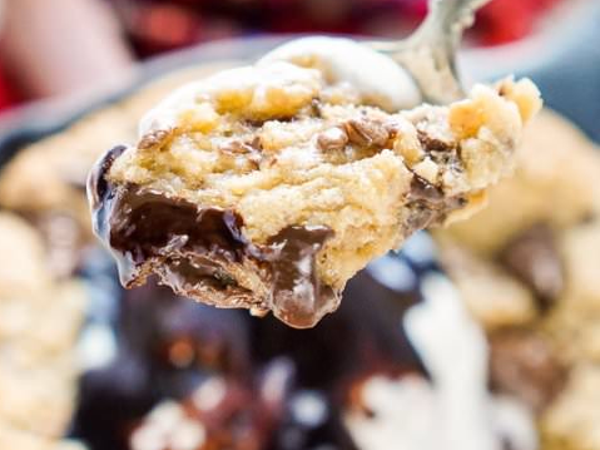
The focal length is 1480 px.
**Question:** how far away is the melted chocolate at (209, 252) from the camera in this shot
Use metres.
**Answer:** 0.194 m

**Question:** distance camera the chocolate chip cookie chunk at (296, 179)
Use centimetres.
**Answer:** 19.7 cm

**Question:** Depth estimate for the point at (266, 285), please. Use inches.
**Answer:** 7.6 in

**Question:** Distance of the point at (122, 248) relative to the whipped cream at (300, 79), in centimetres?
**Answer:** 3.5 cm

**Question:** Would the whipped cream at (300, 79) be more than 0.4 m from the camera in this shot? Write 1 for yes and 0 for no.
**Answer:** 0

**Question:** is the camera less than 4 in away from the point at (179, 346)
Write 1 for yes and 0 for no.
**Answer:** 0

